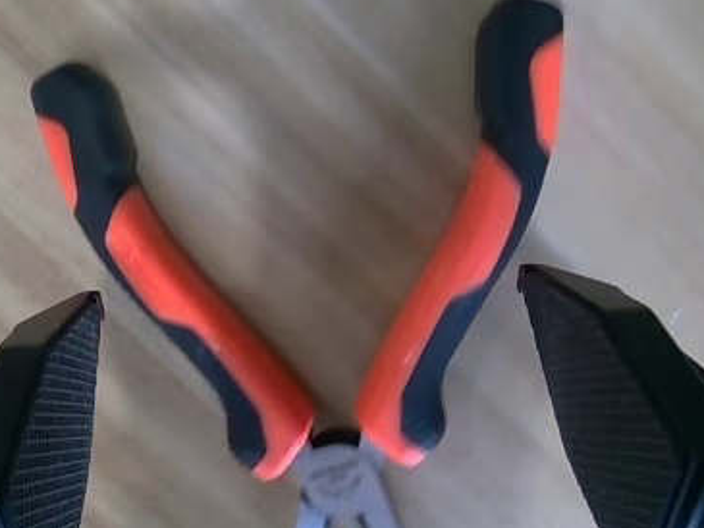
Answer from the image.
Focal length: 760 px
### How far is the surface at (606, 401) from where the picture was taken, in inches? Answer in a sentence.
The z-distance from the camera to the surface at (606, 401) is 4.0 inches.

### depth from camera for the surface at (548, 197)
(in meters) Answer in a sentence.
The distance from the camera to the surface at (548, 197) is 0.144 meters.

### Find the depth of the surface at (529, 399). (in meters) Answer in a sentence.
From the lens, the surface at (529, 399) is about 0.157 meters away.

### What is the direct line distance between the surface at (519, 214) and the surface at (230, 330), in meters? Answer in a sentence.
The surface at (519, 214) and the surface at (230, 330) sit about 0.058 meters from each other.

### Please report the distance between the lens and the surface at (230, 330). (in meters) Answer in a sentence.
The z-distance from the camera to the surface at (230, 330) is 0.148 meters.

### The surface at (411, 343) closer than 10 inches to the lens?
Yes

